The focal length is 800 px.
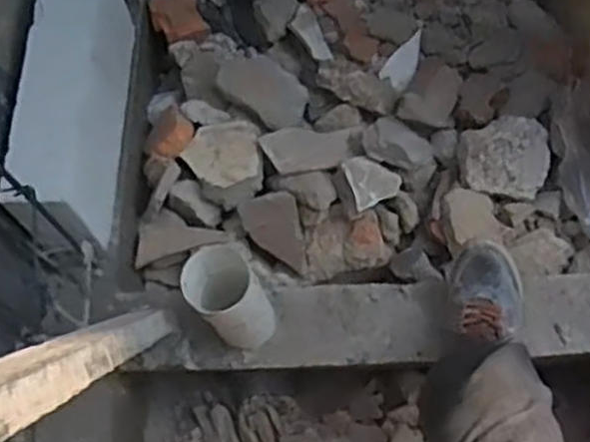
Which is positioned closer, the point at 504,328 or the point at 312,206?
the point at 504,328

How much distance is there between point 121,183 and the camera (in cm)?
137.5

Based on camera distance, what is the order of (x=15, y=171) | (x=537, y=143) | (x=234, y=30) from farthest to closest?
(x=234, y=30) → (x=537, y=143) → (x=15, y=171)

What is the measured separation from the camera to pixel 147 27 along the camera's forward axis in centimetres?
153.0

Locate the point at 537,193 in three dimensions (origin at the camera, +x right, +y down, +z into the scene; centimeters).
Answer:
(43.4, -5.0, 140.1)

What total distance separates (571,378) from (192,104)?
32.77 inches

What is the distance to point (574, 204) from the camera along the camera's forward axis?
1.373 meters

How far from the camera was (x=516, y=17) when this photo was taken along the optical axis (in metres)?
1.478

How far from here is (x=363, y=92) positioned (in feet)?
4.642

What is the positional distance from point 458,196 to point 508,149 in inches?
5.02

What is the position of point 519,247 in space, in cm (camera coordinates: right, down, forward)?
(38.9, 4.7, 136.2)

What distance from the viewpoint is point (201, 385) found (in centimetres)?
145.8

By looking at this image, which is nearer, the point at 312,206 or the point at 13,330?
the point at 13,330

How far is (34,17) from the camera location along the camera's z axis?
1262mm

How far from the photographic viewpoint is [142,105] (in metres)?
1.524

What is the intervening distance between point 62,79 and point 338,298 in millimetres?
537

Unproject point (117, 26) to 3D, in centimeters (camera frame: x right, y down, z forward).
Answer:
(-30.1, -33.1, 135.7)

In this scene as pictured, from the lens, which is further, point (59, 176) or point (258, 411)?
point (258, 411)

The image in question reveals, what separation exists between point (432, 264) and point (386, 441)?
31.1 centimetres

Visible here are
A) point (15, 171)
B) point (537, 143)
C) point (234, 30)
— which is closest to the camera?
point (15, 171)

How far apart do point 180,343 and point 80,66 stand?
450 mm

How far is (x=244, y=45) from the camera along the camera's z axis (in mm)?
1502

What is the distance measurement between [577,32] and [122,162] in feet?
2.812
